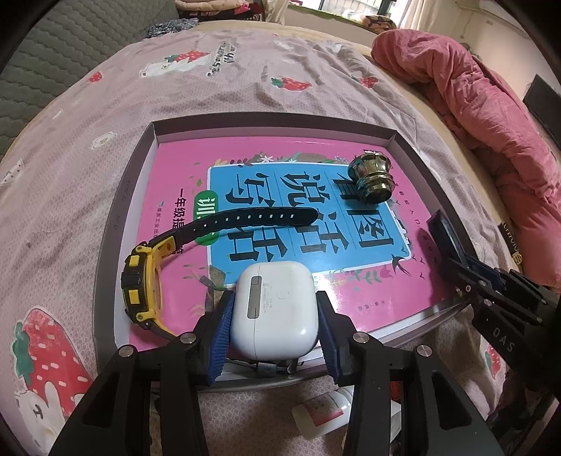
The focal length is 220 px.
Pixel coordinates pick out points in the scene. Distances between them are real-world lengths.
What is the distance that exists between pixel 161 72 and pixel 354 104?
37.8 centimetres

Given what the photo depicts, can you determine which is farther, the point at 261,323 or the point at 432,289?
the point at 432,289

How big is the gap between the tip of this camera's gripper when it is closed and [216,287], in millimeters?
39

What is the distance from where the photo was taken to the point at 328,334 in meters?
0.08

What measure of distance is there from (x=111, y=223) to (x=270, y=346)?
125 mm

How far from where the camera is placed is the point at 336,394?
10.8 centimetres

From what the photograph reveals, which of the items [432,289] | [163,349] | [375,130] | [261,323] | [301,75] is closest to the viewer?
[163,349]

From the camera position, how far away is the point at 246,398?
10.7cm

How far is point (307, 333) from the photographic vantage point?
3.61 inches

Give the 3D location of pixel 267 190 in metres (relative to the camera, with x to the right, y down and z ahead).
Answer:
(-0.008, -0.041, 0.178)

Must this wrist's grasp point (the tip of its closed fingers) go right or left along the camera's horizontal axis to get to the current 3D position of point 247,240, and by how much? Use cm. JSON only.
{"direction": "left", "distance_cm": 2.1}

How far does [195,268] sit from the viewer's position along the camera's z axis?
136 mm

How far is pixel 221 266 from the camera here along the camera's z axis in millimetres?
139

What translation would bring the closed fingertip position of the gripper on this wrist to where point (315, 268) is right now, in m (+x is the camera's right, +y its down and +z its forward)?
(0.027, -0.015, 0.017)

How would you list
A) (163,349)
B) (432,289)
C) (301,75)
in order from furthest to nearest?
(301,75) → (432,289) → (163,349)

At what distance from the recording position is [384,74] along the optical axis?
562 mm

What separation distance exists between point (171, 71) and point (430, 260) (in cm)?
51.1

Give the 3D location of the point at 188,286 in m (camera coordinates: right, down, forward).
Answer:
(-0.057, 0.030, 0.129)

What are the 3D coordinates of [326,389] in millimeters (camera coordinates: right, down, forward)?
(33, 99, 116)

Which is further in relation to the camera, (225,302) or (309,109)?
(309,109)

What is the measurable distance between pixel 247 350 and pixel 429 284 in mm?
164

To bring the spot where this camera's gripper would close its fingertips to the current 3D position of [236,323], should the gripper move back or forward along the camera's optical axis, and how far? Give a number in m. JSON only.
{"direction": "back", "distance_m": 0.036}

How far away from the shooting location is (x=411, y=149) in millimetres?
217

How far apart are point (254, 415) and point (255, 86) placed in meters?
0.38

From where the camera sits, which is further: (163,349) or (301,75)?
(301,75)

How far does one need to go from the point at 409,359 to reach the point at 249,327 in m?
0.07

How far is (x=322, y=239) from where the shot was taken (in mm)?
160
